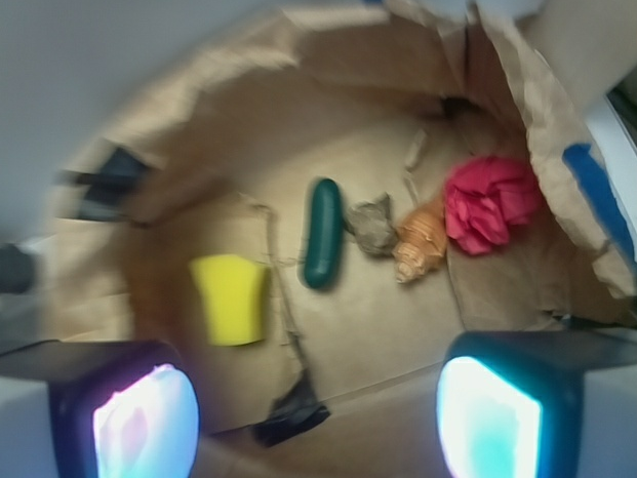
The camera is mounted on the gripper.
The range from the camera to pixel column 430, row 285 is 8.6 inches.
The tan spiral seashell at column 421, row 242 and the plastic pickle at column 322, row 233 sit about 2.3 inches from each other.
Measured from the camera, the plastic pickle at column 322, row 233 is 8.3 inches away.
